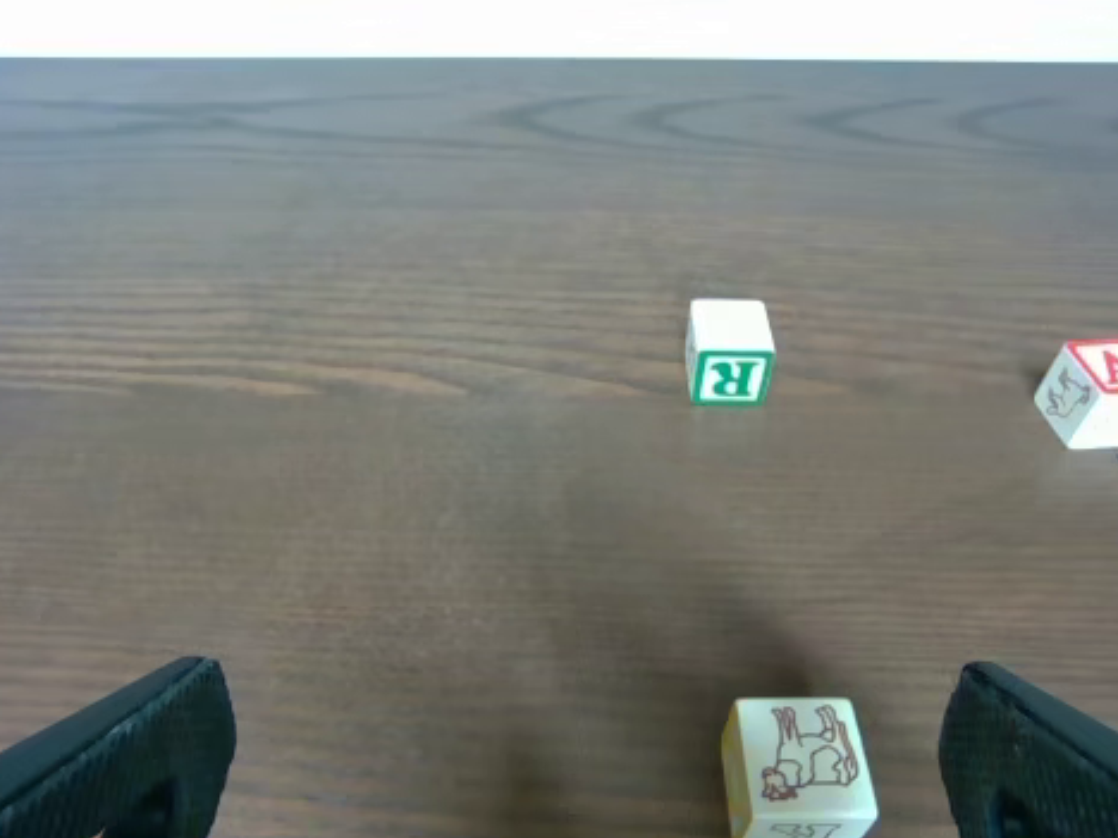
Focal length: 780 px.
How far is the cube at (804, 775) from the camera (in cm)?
19.6
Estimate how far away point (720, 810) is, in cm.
20.8
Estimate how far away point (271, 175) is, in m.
0.440
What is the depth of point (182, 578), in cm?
25.6
